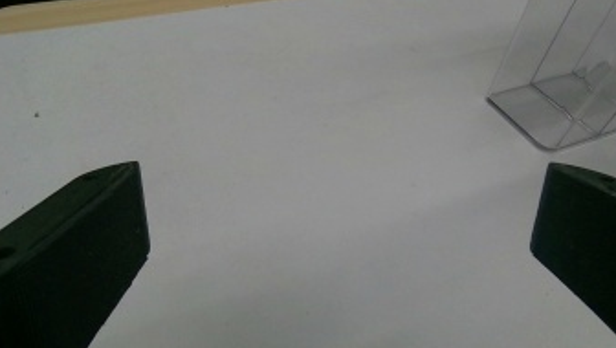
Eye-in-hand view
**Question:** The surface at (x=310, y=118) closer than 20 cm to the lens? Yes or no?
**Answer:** no

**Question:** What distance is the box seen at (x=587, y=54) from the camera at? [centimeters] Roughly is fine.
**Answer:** 21

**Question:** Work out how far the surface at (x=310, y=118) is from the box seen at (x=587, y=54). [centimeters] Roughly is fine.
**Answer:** 16

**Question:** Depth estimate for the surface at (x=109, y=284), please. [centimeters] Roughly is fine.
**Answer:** 7

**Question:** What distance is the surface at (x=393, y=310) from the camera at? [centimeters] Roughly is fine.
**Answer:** 17

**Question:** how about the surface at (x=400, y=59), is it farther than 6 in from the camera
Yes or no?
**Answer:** yes

